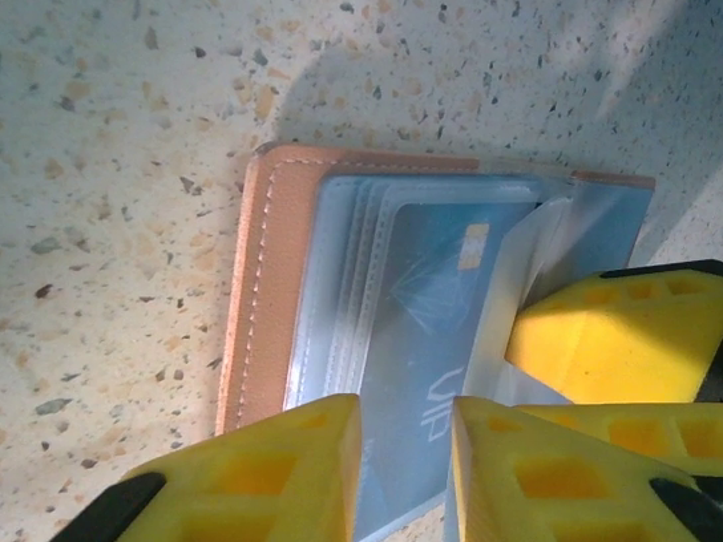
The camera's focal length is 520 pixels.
Across and up/down, how far is the open card holder at (x=273, y=287) from where the TCP is pointing? Use millimetres. Left 25 millimeters, up 21 millimeters.
Distance of the open card holder at (x=273, y=287) from the lens? Use millimetres. 95 millimeters.
